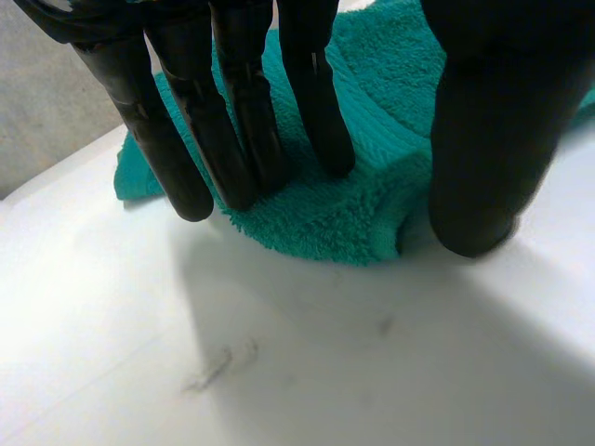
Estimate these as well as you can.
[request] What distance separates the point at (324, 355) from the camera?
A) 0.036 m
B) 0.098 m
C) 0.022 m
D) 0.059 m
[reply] B) 0.098 m
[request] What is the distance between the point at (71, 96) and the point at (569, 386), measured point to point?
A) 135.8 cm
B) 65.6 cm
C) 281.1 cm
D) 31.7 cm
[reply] B) 65.6 cm
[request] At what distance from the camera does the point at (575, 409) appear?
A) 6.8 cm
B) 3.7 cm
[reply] A) 6.8 cm
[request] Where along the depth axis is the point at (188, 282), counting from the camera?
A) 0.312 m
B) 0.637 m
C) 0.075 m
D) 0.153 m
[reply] D) 0.153 m
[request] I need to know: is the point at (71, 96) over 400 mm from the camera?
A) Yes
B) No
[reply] A) Yes
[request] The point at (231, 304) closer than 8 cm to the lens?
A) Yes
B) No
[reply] B) No
